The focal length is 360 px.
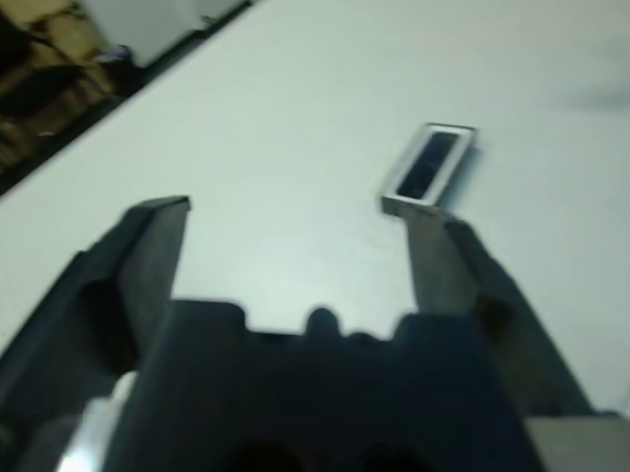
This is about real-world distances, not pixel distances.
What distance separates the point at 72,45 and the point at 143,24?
0.410 meters

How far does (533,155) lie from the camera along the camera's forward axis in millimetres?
327

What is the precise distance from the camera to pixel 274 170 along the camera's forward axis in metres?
0.409

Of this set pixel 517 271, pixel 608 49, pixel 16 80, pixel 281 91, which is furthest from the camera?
pixel 16 80

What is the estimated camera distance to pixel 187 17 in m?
2.193

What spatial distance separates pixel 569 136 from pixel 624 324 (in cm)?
18.0

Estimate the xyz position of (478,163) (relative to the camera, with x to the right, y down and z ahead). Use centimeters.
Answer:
(15.0, -6.7, 33.8)

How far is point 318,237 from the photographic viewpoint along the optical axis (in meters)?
0.331

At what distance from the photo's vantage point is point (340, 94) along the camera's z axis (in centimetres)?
47.4

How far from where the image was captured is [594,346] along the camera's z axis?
223mm

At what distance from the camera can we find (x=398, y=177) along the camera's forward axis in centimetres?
32.3

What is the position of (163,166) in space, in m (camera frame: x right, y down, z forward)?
(-0.206, -0.094, 0.477)

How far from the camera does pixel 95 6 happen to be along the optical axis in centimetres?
184.9

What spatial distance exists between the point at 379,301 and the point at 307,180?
16.4cm

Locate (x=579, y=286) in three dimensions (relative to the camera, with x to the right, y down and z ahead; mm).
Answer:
(176, 34, 247)

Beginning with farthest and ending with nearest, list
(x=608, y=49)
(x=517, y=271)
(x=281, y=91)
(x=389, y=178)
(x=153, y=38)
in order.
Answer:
(x=153, y=38), (x=281, y=91), (x=608, y=49), (x=389, y=178), (x=517, y=271)

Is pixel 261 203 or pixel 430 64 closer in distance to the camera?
pixel 261 203

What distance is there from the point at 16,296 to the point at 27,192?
228 millimetres

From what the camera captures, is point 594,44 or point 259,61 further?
point 259,61

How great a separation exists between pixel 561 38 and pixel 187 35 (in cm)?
234.8

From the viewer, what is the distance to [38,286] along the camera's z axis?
38.7 cm

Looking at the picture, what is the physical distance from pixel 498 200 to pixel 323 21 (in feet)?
1.647

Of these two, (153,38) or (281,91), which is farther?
(153,38)
